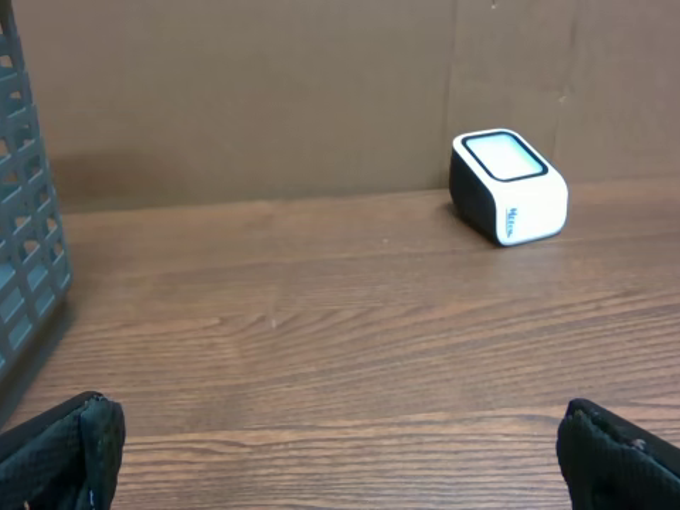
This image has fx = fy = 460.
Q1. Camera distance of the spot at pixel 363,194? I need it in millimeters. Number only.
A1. 624

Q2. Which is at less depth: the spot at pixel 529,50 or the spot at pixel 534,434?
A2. spot at pixel 534,434

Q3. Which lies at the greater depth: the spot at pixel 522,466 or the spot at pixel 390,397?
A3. spot at pixel 390,397

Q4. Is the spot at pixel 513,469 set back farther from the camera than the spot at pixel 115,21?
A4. no

